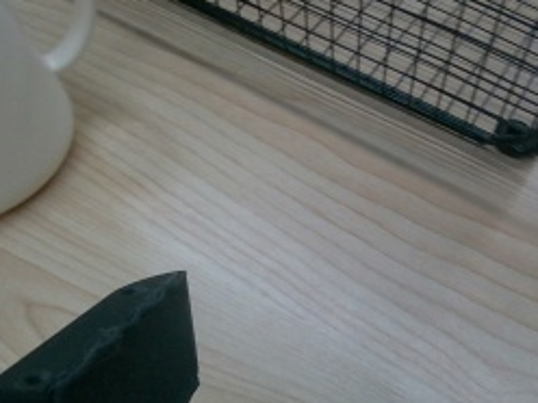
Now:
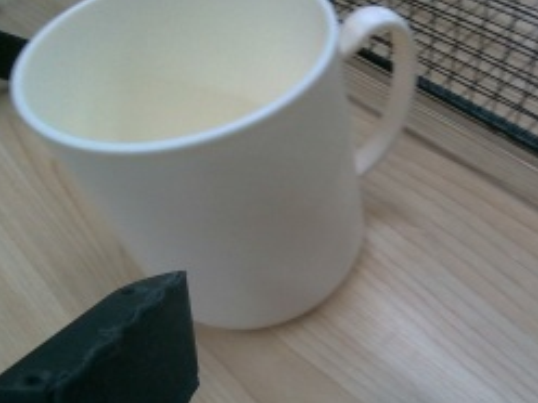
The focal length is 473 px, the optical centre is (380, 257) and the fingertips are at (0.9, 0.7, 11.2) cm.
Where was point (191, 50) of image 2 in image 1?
out of view
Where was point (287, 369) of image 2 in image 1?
out of view
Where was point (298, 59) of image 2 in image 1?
out of view
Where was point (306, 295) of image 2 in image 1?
[11, 191]
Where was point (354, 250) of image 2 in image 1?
[64, 144]
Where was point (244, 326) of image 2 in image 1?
out of view
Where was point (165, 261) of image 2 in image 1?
out of view
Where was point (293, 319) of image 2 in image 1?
out of view
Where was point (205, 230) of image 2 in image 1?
out of view
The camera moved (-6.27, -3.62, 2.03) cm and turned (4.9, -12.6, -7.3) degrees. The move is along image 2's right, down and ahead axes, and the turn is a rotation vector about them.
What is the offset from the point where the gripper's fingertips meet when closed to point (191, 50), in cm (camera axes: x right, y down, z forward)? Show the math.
In image 1: out of view, so can't triangulate
Depth by eye: about 15.5 cm
Right of the camera = (x - centre x) * depth / focal length = (191 - 380) * 15.5 / 473 = -6.2 cm
Down from the camera = (y - centre y) * depth / focal length = (50 - 257) * 15.5 / 473 = -6.8 cm
From the fingertips = (right, down, depth) - fingertips = (-6.2, -6.8, 15.5) - (0.9, 0.7, 11.2) = (-7.1, -7.5, 4.3) cm
Is that point where the fingertips would close? no
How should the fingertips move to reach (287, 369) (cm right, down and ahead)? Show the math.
In image 1: out of view, so can't triangulate
Depth by eye: about 16.5 cm
Right of the camera = (x - centre x) * depth / focal length = (287 - 380) * 16.5 / 473 = -3.2 cm
Down from the camera = (y - centre y) * depth / focal length = (369 - 257) * 16.5 / 473 = 3.9 cm
From the fingertips = (right, down, depth) - fingertips = (-3.2, 3.9, 16.5) - (0.9, 0.7, 11.2) = (-4.1, 3.2, 5.3) cm
Is that point where the fingertips would close? no
